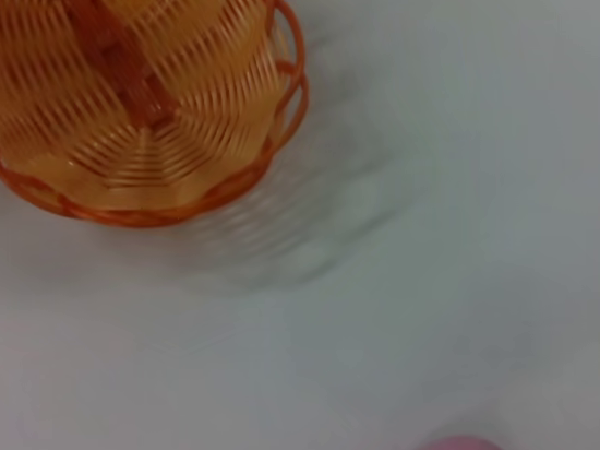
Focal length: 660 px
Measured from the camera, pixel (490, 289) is 237 millimeters away.
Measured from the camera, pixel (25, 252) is 240 millimeters away.
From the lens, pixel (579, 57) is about 274 millimeters away.
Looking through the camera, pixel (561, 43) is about 276 millimeters away.
